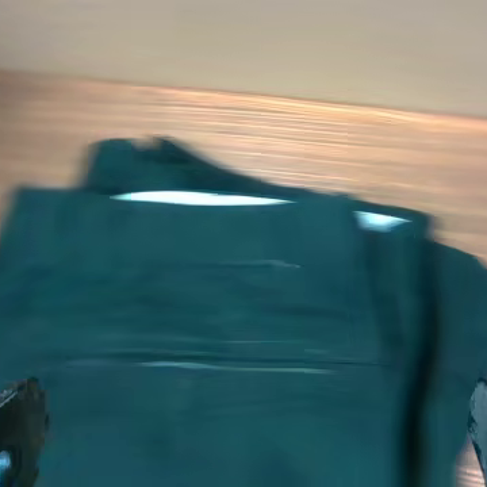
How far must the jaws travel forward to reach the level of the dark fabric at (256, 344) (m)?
0.146
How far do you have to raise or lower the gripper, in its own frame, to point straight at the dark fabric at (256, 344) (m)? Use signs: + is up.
-0.102
